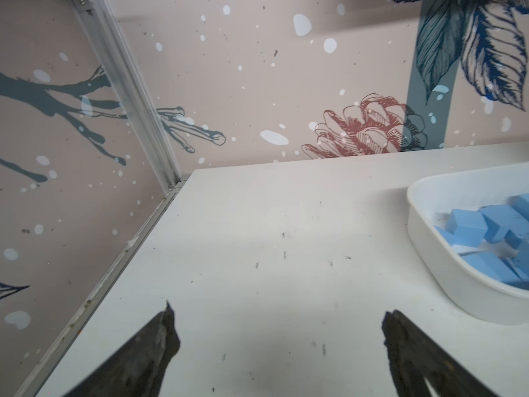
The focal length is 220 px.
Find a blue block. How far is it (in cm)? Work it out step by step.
Location: (467, 225)
Edge pixels: (463, 244), (469, 211)
Size in the image = sqrt((469 - 463)**2 + (244 - 211)**2) = 34 px
Physical size ~ 4.0 cm
Distance from the camera = focal length * physical size / size in the image = 220 * 4.0 / 34 = 25.9 cm
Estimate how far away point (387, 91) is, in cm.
44.5
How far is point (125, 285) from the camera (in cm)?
30.6
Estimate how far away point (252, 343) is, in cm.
22.8
